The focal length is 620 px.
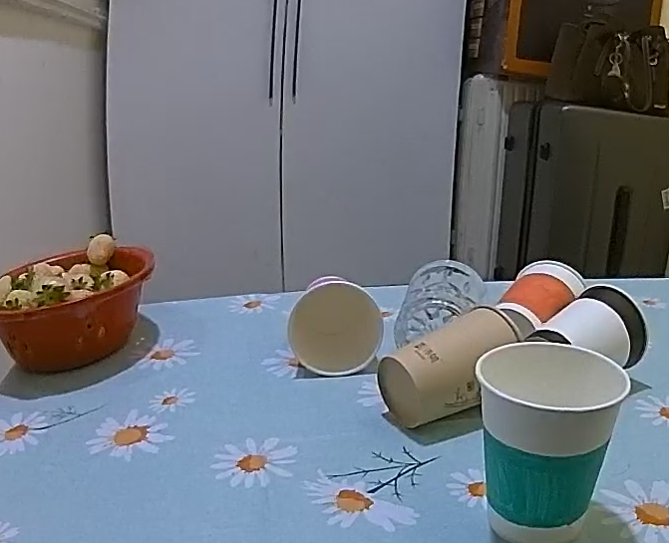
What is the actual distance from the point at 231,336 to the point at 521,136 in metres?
1.105

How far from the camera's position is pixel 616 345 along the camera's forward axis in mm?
422

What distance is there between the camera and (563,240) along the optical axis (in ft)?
4.449

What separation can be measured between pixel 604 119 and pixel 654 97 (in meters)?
0.182

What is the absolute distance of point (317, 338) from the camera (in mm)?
481

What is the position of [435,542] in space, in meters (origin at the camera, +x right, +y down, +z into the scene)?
(0.049, 0.139, 0.292)

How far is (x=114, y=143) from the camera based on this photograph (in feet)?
5.494

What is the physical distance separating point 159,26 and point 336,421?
1.519 m

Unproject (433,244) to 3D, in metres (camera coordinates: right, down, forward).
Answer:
(0.296, -0.083, 1.866)

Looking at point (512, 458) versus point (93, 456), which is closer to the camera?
point (512, 458)

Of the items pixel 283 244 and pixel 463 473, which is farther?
pixel 283 244

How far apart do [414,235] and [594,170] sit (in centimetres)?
65.7

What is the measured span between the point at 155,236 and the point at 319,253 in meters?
0.494

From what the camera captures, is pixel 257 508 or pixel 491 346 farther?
pixel 491 346

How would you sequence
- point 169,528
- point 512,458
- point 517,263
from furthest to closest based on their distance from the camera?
point 517,263 → point 169,528 → point 512,458

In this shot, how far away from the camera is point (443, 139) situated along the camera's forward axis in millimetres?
1773

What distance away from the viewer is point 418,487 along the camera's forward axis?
33.8 centimetres

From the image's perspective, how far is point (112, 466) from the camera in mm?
376

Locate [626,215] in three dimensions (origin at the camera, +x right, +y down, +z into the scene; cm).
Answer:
(67.0, -15.3, 133.3)

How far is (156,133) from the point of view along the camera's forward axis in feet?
5.517

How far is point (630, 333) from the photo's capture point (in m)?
0.429

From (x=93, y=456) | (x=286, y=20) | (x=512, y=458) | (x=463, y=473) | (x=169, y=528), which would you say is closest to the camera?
(x=512, y=458)

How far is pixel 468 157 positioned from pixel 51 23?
1202 mm
